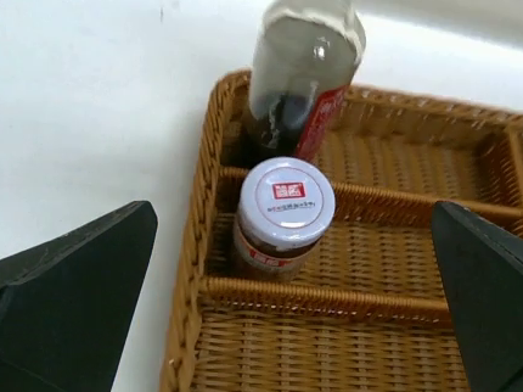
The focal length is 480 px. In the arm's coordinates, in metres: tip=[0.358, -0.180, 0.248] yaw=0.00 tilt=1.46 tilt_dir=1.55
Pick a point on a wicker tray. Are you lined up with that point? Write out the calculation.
Wicker tray: at (292, 297)
Spot straight below the gripper: (227, 354)
Gap right in the image ≈ 0.036 m
Gap up in the image ≈ 0.029 m
Image right, in the arm's axes = (cos(yaw), sin(yaw)) = (cos(0.00), sin(0.00)) = (1.000, 0.000)
Image up, in the arm's axes = (-sin(yaw), cos(yaw)) = (0.000, 1.000)
Move = gap right × image right + gap up × image up = 0.036 × (1.000, 0.000) + 0.029 × (0.000, 1.000) = (0.036, 0.029) m
Target = tip + move = (0.358, -0.180) + (0.036, 0.029) = (0.394, -0.151) m
Distance to move = √(0.036² + 0.029²) = 0.046 m
Lined up (within 0.02 m)? 0.046 ≥ 0.02, so no
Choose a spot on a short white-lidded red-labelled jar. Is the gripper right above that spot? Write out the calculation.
Short white-lidded red-labelled jar: at (280, 215)
Spot straight below the gripper: (227, 354)
Gap right in the image ≈ 0.018 m
Gap up in the image ≈ 0.066 m
Image right, in the arm's axes = (cos(yaw), sin(yaw)) = (cos(0.00), sin(0.00)) = (1.000, 0.000)
Image up, in the arm's axes = (-sin(yaw), cos(yaw)) = (0.000, 1.000)
Move = gap right × image right + gap up × image up = 0.018 × (1.000, 0.000) + 0.066 × (0.000, 1.000) = (0.018, 0.066) m
Target = tip + move = (0.358, -0.180) + (0.018, 0.066) = (0.376, -0.114) m
Distance to move = √(0.018² + 0.066²) = 0.068 m
Lined up (within 0.02 m)? 0.068 ≥ 0.02, so no
